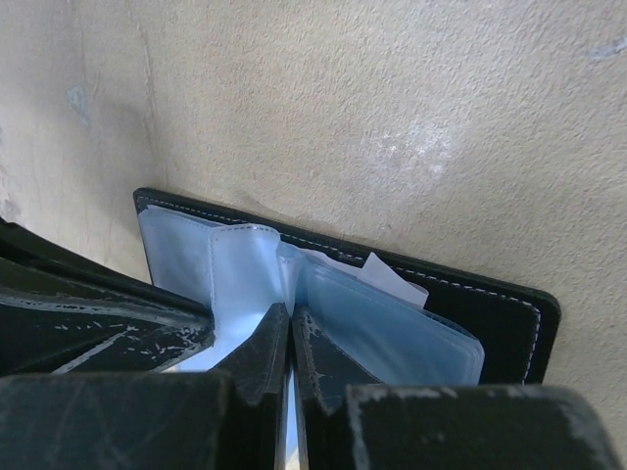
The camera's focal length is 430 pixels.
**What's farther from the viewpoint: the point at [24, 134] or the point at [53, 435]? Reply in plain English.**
Seen from the camera, of the point at [24, 134] and the point at [53, 435] the further one is the point at [24, 134].

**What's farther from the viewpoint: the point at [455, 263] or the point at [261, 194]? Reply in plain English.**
Seen from the camera, of the point at [455, 263] and the point at [261, 194] the further one is the point at [261, 194].

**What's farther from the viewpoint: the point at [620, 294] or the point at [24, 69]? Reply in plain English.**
Seen from the camera, of the point at [620, 294] and the point at [24, 69] the further one is the point at [24, 69].

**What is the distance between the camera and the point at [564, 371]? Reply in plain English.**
From the viewpoint of this photo, the point at [564, 371] is 11 cm away.

